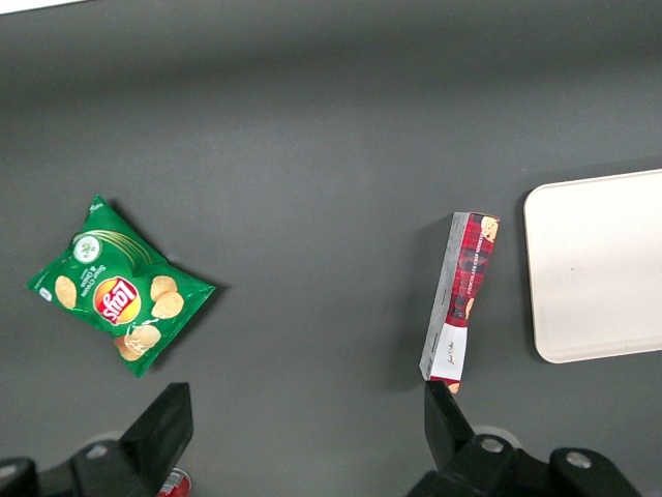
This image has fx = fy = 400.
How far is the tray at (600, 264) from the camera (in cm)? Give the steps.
Real span ~ 26.7 cm
Edge pixels: (591, 179), (606, 356)
Span in pixels = sqrt((606 - 591)**2 + (356 - 179)**2) = 178 px
Distance from the camera = focal length * real span / span in pixels = 400 * 26.7 / 178 = 60.0 cm
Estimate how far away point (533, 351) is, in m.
0.602
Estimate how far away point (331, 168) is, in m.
0.563
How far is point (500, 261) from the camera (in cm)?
59.1
